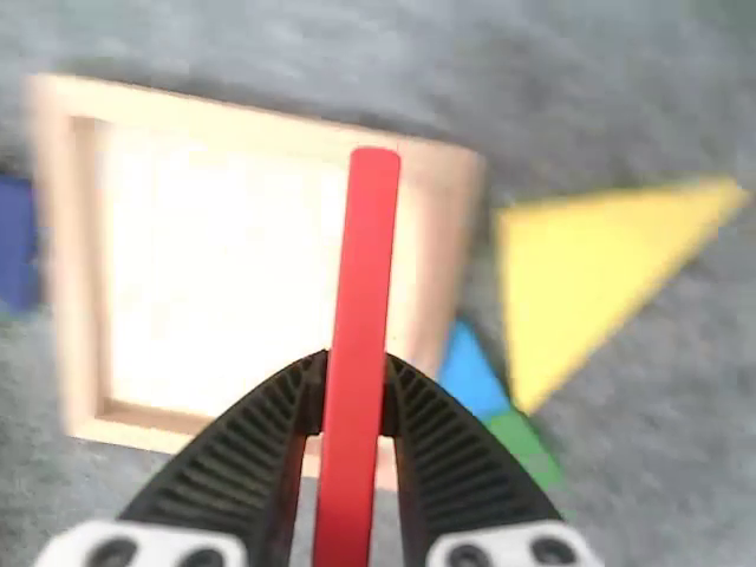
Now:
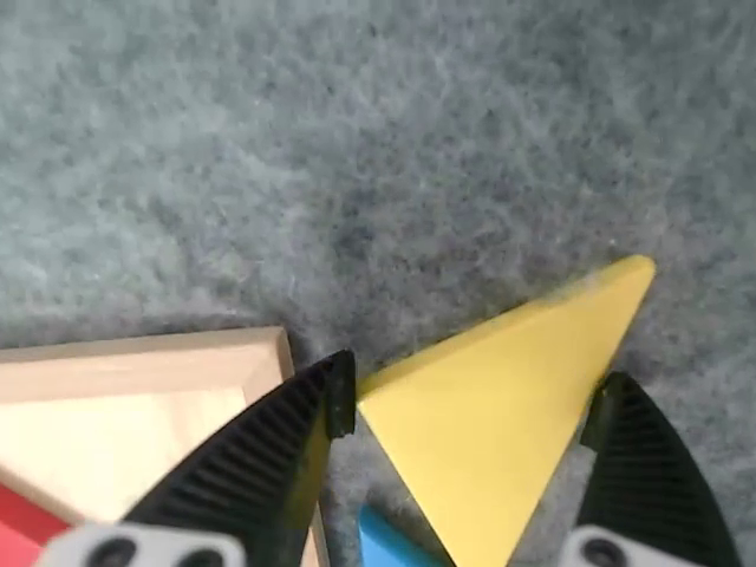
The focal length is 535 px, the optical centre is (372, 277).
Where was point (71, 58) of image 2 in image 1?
out of view
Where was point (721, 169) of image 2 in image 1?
out of view
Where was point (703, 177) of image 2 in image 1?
out of view
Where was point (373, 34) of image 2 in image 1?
out of view
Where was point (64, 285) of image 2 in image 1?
[281, 44]
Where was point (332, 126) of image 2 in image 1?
out of view
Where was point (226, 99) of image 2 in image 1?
out of view
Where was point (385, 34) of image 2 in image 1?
out of view
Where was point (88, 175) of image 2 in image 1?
out of view
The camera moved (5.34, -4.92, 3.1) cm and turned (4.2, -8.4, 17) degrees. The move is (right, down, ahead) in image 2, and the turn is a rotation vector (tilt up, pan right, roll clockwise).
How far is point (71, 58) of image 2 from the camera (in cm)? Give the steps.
In image 1: out of view, so can't triangulate
Depth by eye ≈ 11.0 cm
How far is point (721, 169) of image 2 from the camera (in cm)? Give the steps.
In image 1: out of view, so can't triangulate
Depth by eye ≈ 10.8 cm
